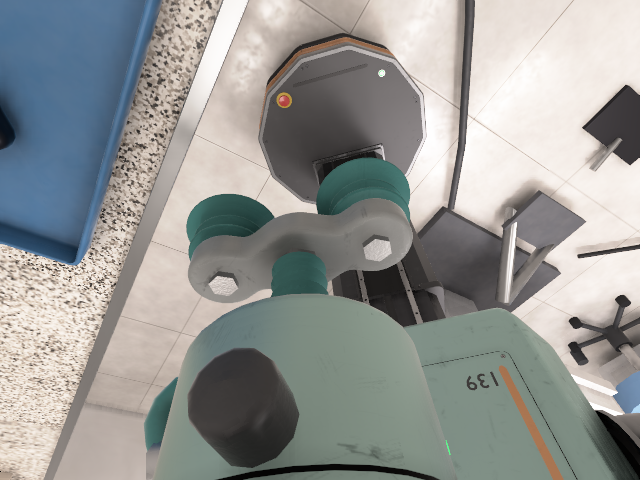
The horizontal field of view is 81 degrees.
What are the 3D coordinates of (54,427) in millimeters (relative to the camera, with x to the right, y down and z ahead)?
(-750, 530, 1057)

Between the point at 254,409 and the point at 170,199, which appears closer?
the point at 254,409

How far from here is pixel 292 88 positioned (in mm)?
1138

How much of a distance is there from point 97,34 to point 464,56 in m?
1.20

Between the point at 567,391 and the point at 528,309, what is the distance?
7.118ft

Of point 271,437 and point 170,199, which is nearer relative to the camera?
point 271,437

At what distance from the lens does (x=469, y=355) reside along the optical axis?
0.42 metres

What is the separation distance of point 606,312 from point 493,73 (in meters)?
1.83

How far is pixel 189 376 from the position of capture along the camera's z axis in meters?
0.07

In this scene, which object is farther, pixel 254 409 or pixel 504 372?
pixel 504 372

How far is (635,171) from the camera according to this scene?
1.71 meters

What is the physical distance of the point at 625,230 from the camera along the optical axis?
192.8 cm

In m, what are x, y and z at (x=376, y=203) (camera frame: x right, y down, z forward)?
(0.016, -0.011, 0.109)

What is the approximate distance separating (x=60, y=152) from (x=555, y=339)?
9.374 feet

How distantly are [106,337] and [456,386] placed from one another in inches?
29.45

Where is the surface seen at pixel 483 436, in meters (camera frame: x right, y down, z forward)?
(0.155, 0.186, 0.355)

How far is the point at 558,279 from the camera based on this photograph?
2.12m

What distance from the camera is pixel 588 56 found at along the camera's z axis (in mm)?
1383

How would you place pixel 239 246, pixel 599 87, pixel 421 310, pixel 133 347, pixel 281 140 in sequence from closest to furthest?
pixel 239 246 → pixel 421 310 → pixel 281 140 → pixel 599 87 → pixel 133 347

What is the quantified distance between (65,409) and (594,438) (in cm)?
117.7

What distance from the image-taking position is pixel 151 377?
8.026ft

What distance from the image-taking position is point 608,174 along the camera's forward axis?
1.71 meters

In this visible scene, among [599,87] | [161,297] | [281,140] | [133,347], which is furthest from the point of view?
[133,347]
